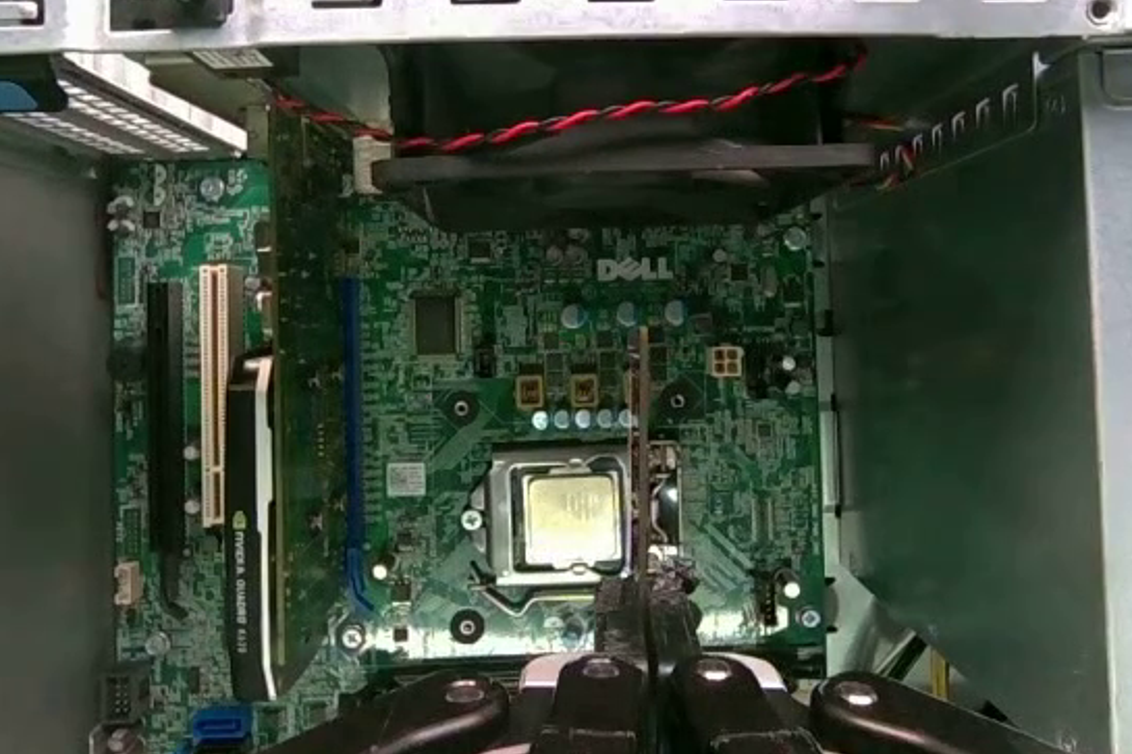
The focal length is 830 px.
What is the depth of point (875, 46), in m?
0.159
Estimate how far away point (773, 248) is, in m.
0.292
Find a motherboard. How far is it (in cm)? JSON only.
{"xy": [464, 377], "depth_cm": 28.7}
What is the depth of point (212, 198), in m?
0.285
